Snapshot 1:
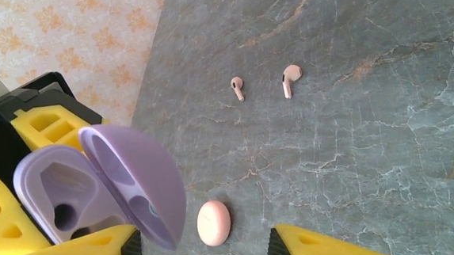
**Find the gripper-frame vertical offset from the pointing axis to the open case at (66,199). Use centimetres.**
Up: 1.1 cm

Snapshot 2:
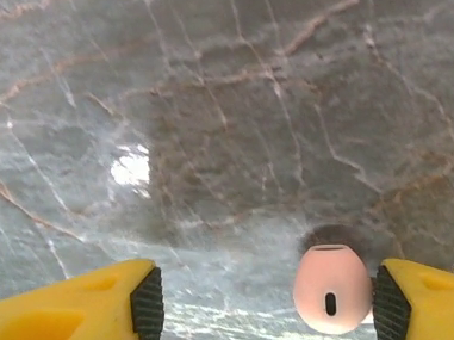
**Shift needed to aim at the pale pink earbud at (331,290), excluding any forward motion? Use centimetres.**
Right: 1.3 cm, down: 0.1 cm

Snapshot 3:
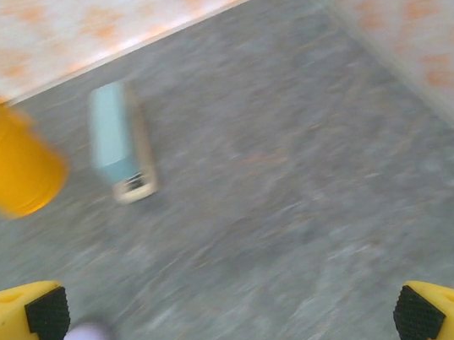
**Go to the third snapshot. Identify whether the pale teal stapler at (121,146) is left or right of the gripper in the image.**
Left

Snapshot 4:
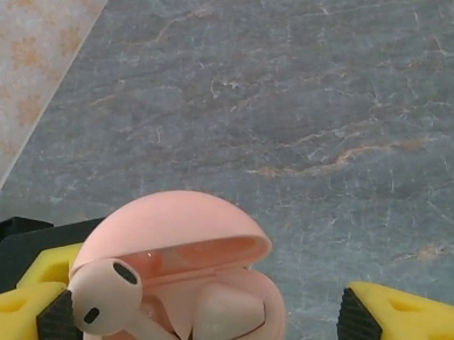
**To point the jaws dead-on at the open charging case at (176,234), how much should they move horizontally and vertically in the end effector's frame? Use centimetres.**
Left: 0.7 cm, up: 0.6 cm

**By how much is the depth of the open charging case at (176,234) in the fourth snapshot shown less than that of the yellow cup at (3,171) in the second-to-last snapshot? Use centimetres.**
21.6 cm

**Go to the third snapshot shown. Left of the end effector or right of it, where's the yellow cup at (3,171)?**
Left

